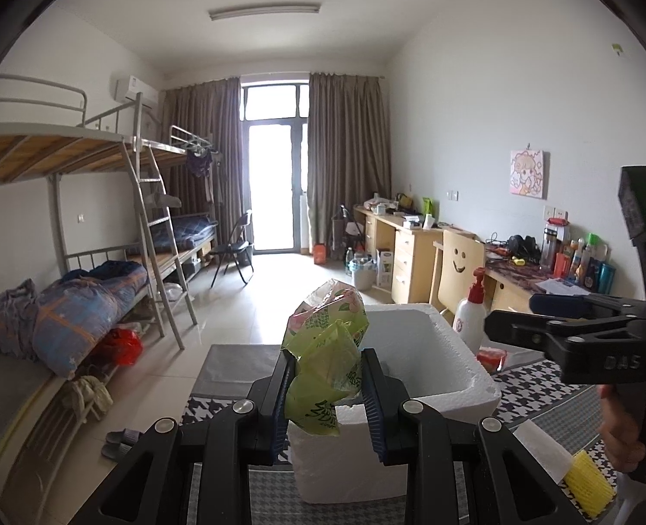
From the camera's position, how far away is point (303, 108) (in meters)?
3.44

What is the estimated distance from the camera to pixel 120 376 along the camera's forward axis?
1.23 metres

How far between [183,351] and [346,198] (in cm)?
291.1

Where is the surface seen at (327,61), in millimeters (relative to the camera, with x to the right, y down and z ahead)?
(59, -3017, 3115)

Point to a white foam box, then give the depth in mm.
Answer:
(432, 367), 264 mm

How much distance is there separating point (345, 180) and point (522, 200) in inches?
103.14

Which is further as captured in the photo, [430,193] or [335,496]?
[430,193]

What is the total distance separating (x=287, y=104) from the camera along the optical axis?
3415 mm

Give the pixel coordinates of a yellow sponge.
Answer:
(587, 484)

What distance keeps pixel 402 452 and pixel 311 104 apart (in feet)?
13.04

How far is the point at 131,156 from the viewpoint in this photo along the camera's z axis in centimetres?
138.3

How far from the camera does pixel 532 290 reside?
76.2cm

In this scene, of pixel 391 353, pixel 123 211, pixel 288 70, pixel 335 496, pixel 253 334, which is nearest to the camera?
pixel 335 496

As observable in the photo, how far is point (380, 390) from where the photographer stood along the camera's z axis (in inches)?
3.34

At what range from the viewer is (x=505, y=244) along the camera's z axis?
1353 mm

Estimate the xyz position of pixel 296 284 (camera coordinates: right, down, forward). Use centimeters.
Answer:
(-28.3, 23.4, 282.2)

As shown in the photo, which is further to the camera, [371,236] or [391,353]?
[371,236]

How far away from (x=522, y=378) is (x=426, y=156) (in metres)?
2.72

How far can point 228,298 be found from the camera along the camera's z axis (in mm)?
2466
